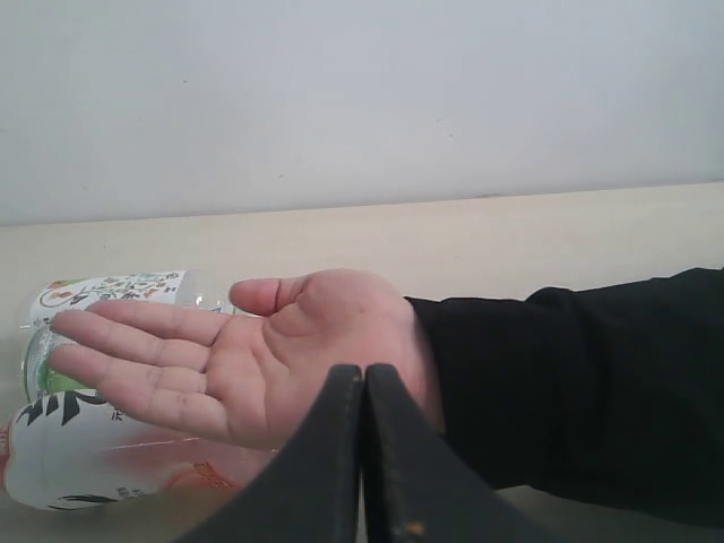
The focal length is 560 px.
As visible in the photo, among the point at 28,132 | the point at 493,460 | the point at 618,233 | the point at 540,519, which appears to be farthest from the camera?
the point at 28,132

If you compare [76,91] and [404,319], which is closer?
[404,319]

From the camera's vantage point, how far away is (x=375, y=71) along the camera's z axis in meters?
0.628

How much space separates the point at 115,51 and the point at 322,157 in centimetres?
25.4

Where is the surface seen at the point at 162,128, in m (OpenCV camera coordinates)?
(-0.233, -0.143, 0.661)

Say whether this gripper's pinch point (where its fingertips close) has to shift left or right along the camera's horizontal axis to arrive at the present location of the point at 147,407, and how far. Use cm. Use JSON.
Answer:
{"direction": "left", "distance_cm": 8.5}

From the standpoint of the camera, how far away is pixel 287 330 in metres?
0.238

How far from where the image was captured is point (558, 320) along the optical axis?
230 mm

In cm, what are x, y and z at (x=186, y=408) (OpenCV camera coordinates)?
(-6.8, 6.3, 22.0)

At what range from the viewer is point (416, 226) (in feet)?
2.092

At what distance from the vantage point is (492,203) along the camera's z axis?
679mm

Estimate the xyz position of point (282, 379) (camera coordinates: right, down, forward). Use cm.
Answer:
(-3.1, 5.2, 22.3)

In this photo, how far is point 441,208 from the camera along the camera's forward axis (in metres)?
0.674

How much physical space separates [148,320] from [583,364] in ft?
0.608

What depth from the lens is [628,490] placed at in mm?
217

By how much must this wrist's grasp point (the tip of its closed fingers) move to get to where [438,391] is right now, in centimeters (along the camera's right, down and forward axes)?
(3.0, 2.3, 10.2)

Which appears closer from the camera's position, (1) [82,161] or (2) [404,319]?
(2) [404,319]

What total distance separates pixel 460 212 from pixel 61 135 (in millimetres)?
480

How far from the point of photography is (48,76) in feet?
2.058

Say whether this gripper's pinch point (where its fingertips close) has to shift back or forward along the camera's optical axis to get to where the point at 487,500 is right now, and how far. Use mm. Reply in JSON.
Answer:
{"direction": "back", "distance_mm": 50}

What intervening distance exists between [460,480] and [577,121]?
0.663m

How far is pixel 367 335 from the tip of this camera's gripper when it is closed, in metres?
0.103

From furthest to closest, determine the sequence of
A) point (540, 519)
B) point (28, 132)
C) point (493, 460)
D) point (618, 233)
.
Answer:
point (28, 132), point (618, 233), point (540, 519), point (493, 460)

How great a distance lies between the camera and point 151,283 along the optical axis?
44.7cm

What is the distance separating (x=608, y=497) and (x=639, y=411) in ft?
0.133

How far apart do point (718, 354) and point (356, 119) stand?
1.654ft

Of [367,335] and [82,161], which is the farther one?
[82,161]
